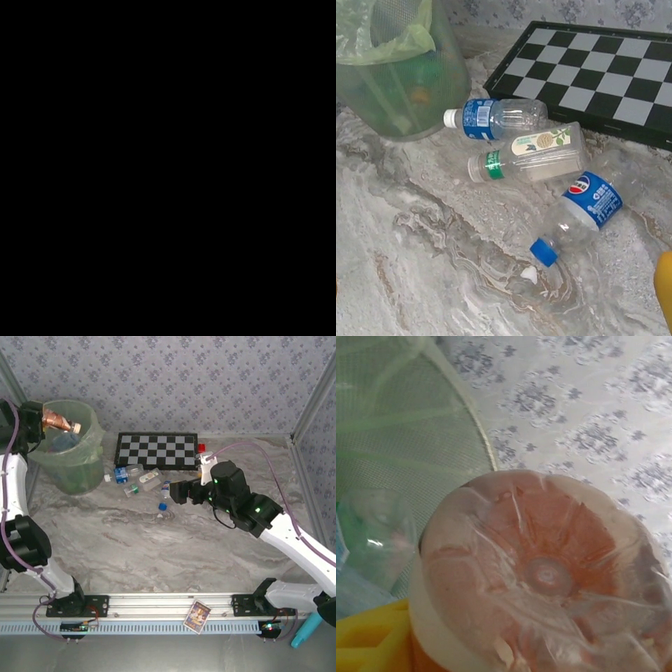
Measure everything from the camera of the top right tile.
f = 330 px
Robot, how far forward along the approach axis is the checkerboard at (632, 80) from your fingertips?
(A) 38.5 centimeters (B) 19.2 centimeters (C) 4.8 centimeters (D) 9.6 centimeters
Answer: A
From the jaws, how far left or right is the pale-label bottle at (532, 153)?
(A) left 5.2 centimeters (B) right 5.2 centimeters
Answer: B
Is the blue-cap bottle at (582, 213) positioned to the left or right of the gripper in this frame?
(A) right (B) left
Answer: A
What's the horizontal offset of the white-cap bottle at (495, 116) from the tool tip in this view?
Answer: right 0.7 centimeters
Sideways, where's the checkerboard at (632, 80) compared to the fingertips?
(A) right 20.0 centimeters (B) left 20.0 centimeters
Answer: A
